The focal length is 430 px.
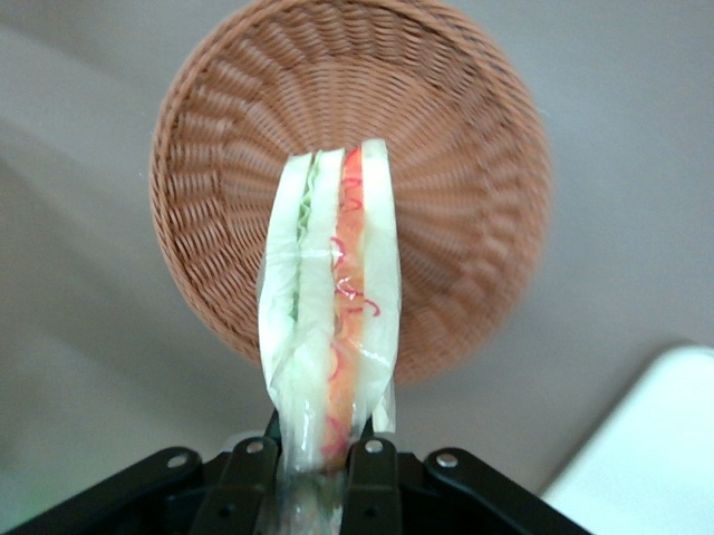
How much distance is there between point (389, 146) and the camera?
333mm

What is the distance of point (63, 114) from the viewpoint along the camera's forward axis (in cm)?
38.6

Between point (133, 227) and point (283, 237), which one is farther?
point (133, 227)

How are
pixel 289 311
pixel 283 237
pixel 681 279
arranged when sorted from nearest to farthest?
pixel 289 311, pixel 283 237, pixel 681 279

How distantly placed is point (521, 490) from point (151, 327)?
16.17 inches

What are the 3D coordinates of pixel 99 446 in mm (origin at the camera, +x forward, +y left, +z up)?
(478, 290, -193)

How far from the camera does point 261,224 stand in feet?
1.210

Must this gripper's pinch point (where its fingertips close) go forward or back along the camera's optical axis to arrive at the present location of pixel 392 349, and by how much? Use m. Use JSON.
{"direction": "back", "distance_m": 0.021}

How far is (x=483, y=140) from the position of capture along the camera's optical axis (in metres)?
0.314

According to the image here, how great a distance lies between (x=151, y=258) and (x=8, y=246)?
0.510 ft

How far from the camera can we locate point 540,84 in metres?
0.321

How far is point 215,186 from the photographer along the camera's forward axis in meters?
0.366

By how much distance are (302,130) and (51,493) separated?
516 mm

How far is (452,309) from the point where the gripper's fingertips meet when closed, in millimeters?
198

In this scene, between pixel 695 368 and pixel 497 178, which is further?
pixel 695 368

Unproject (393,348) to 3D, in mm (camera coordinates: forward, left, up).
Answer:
(143, -11, -25)

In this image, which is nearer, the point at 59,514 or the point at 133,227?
the point at 59,514

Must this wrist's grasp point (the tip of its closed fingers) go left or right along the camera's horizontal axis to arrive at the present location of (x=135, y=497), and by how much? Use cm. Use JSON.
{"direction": "left", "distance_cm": 3.8}

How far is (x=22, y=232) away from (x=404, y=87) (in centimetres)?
39.2

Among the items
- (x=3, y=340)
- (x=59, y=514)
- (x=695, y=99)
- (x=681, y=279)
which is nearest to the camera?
(x=59, y=514)

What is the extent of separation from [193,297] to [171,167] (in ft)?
0.337

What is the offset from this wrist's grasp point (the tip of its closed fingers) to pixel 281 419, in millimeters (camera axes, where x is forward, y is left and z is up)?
(-31, 12, 8)

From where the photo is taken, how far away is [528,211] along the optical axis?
0.290 meters

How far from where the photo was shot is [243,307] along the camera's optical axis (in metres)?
0.370

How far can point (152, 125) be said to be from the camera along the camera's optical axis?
1.231ft

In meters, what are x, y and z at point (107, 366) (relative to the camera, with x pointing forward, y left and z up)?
(0.449, 0.263, -0.097)

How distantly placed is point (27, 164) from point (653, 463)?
2.074ft
